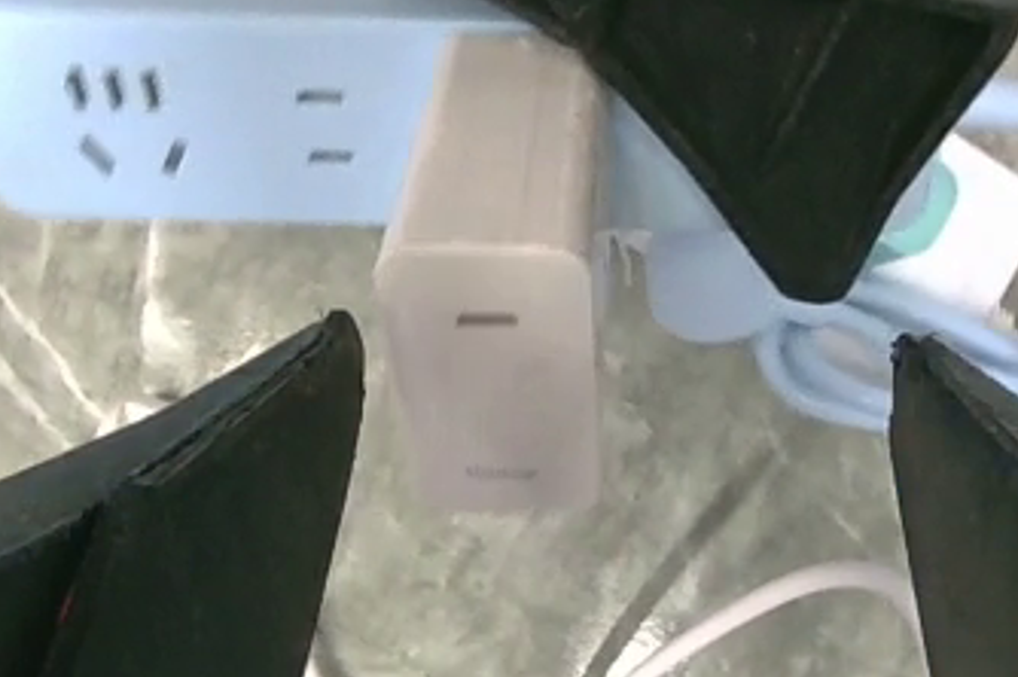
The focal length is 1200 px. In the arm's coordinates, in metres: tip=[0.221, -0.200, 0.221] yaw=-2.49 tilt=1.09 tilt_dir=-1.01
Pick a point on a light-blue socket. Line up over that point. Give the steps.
Light-blue socket: pixel (193, 102)
Spot straight below the gripper: (610, 365)
Gap right in the image ≈ -0.067 m
Gap up in the image ≈ 0.045 m
Image right, in the arm's axes = (cos(yaw), sin(yaw)) = (cos(-2.49), sin(-2.49)) = (-0.795, -0.606)
Image up, in the arm's axes = (-sin(yaw), cos(yaw)) = (0.606, -0.795)
Move = gap right * image right + gap up * image up = -0.067 * (-0.795, -0.606) + 0.045 * (0.606, -0.795) = (0.081, 0.005) m
Target = tip + move = (0.221, -0.200) + (0.081, 0.005) = (0.302, -0.195) m
Distance to move = sqrt(0.081^2 + 0.005^2) = 0.081 m
Already lined up (within 0.02 m)? 0.081 >= 0.02, so no
